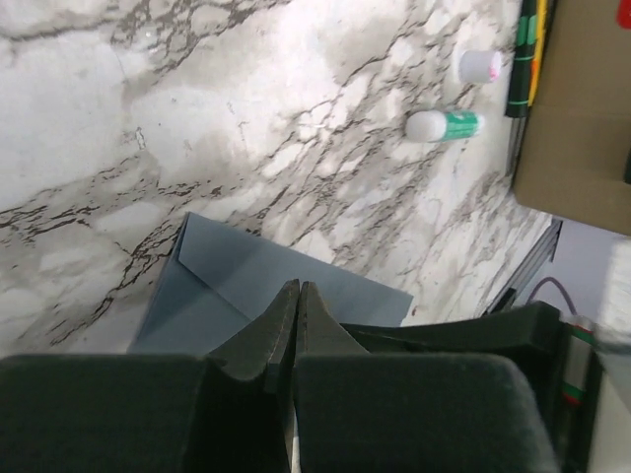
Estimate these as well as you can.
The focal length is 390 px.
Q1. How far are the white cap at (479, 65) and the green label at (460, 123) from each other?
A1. approximately 4.5 centimeters

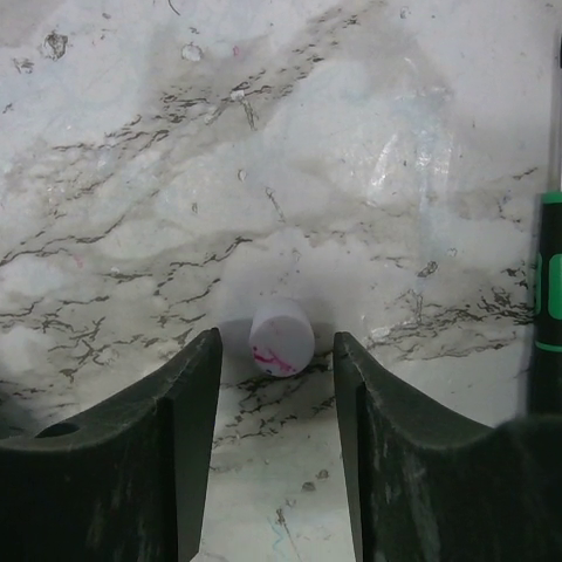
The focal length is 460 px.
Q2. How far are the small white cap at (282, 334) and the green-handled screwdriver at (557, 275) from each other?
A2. approximately 9.0 centimeters

